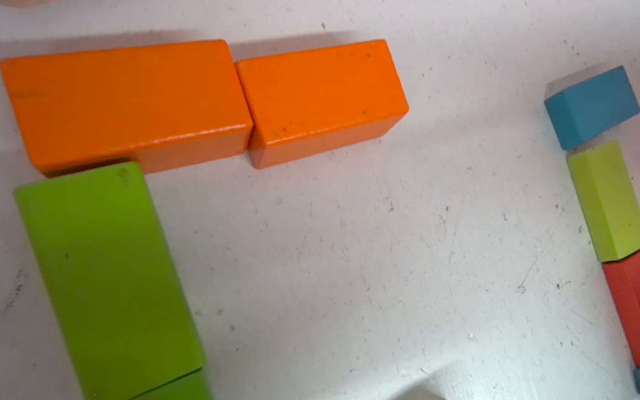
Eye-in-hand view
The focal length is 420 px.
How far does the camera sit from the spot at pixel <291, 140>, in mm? 148
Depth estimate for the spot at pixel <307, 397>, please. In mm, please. 159
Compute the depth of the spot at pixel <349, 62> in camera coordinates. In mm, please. 159
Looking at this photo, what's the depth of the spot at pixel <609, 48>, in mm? 243
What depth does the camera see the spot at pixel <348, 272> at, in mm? 172
